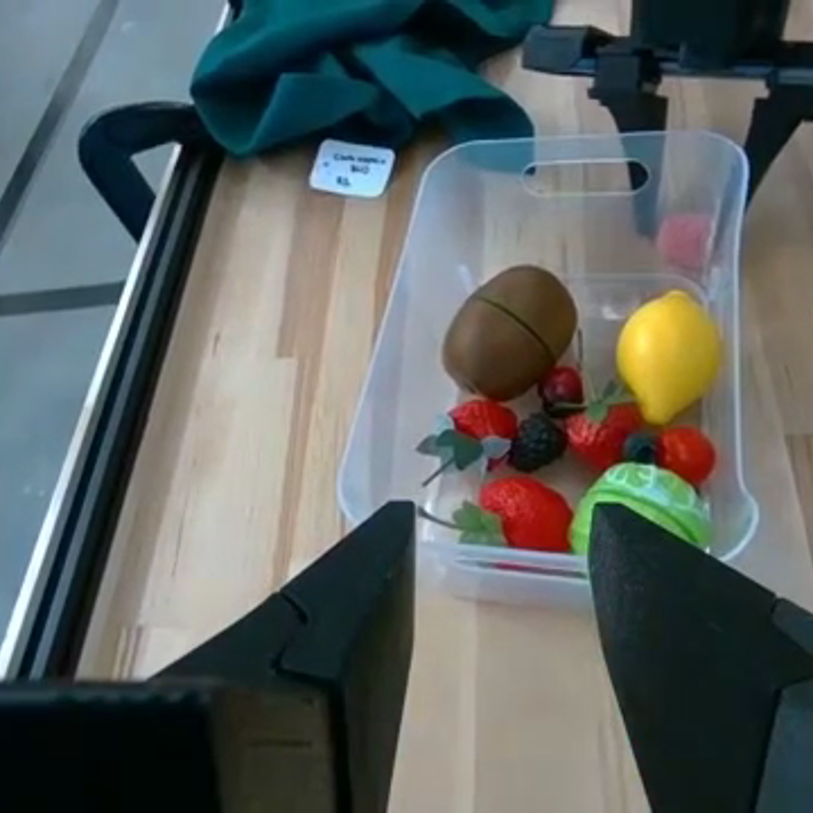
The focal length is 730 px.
Judged from the camera's view, is the sentence 'the yellow lemon seen at column 667, row 357 is not on the gripper's right' true or false?
A) true B) false

B)

To widen the gap between the yellow lemon seen at column 667, row 357 and the brown kiwi seen at column 509, row 333 by moving only the yellow lemon seen at column 667, row 357, should it be shoved left or right in the image?
A) right B) left

A)

